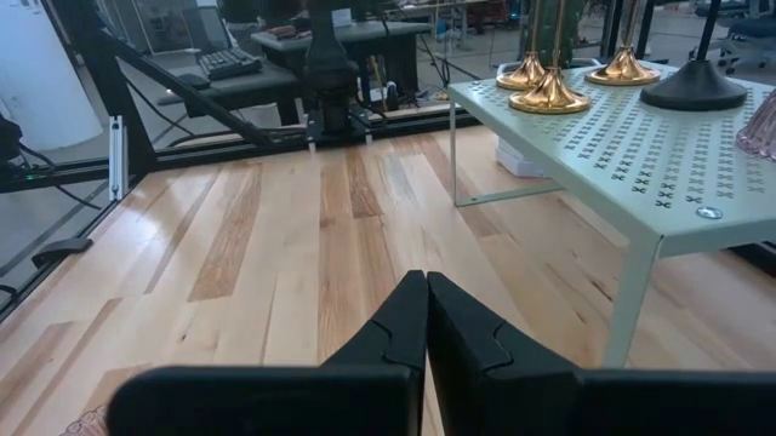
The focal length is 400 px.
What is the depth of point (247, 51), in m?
1.310
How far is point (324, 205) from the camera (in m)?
0.543
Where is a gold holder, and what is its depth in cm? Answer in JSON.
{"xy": [551, 98], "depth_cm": 32.4}
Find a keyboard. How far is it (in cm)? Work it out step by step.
Position in the image: (224, 64)
Endpoints: (203, 68), (256, 58)
Size in pixels = sqrt((256 - 203)**2 + (68 - 58)**2) = 54 px
Real size ~ 15.6 cm
Distance from the camera = focal length * real size / size in pixels = 400 * 15.6 / 54 = 115.6 cm
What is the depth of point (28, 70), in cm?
306.4
